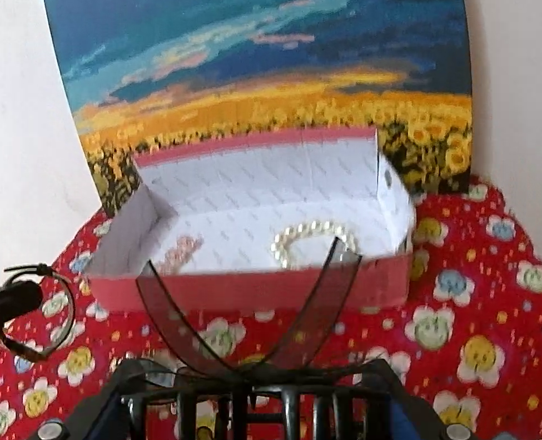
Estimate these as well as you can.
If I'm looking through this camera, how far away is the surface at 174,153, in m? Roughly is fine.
0.37 m
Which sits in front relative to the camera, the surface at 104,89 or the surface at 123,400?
the surface at 123,400
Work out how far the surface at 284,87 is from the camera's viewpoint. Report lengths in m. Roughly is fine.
0.35 m
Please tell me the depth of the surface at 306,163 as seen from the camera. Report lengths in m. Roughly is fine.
0.36 m
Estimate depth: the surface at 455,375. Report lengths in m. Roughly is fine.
0.19 m
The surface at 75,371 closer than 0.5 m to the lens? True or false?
true
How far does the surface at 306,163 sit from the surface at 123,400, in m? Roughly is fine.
0.31 m
